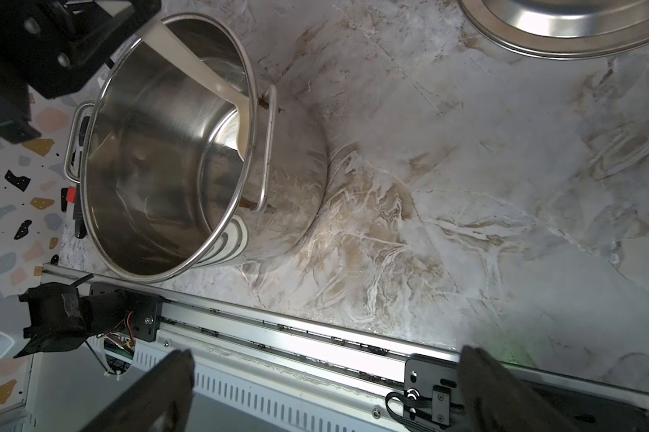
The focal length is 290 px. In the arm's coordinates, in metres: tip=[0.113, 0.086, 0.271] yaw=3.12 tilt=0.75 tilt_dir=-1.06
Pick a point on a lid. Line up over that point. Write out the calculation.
Lid: pixel (550, 22)
Going straight down, the gripper lands at: (429, 283)
Offset right in the image ≈ 0.133 m
Offset up in the image ≈ 0.253 m
Image right, in the arm's axes = (cos(yaw), sin(yaw)) = (cos(3.12), sin(3.12)) = (-1.000, 0.022)
Image up, in the arm's axes = (-sin(yaw), cos(yaw)) = (-0.022, -1.000)
Move = offset right × image right + offset up × image up = 0.133 × (-1.000, 0.022) + 0.253 × (-0.022, -1.000) = (-0.139, -0.250) m
Target = tip + move = (0.113, 0.086) + (-0.139, -0.250) = (-0.026, -0.164) m
Distance to move = √((-0.139)² + (-0.250)²) = 0.286 m
Lined up before moving (within 0.02 m)? 0.286 ≥ 0.02, so no
